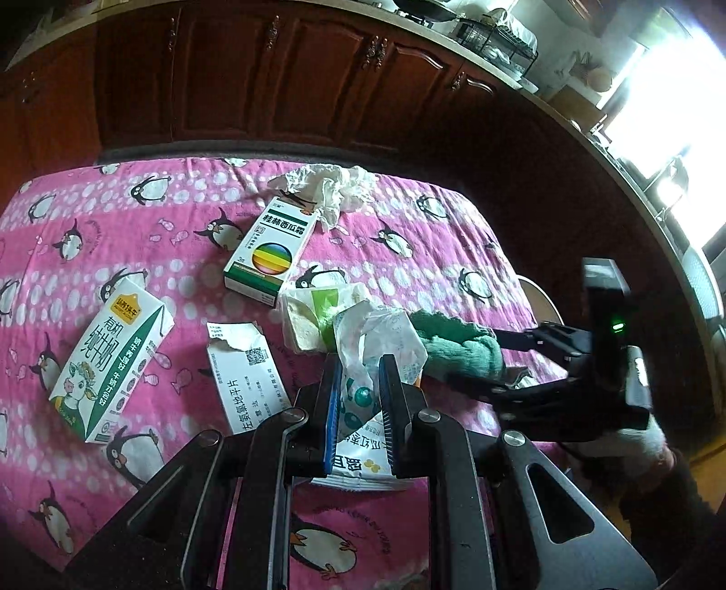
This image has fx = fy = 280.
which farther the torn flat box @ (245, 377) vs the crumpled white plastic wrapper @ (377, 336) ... The torn flat box.
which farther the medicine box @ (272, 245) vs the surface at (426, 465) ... The medicine box @ (272, 245).
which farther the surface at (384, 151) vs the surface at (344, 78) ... The surface at (384, 151).
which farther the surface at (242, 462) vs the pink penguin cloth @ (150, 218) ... The pink penguin cloth @ (150, 218).
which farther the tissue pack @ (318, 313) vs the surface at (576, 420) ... The tissue pack @ (318, 313).
